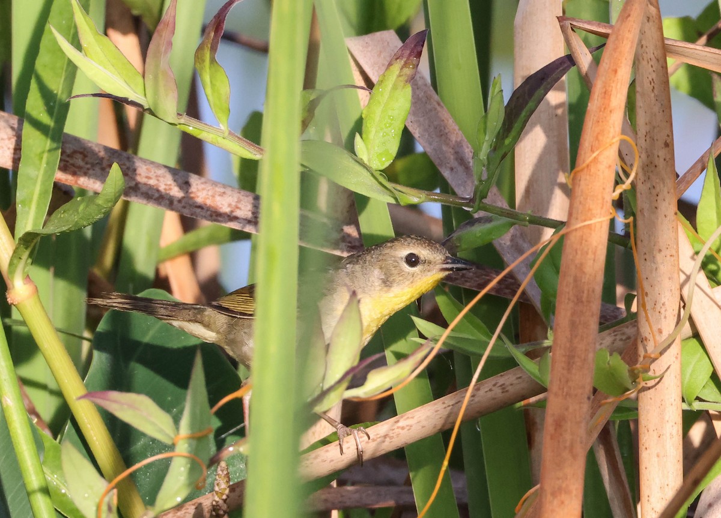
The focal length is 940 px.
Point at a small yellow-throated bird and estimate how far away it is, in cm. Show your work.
Position in the image: (356, 273)
Endpoints: (88, 302), (471, 267)
Apparent span = √((471 − 88)² + (302 − 267)²) = 385 px
Physical span ≈ 12.0 cm
Depth = focal length × physical span ÷ apparent span = 940 × 12.0 ÷ 385 = 29.3 cm
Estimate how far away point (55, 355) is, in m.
0.195
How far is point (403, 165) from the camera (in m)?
0.277
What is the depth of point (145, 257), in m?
0.271
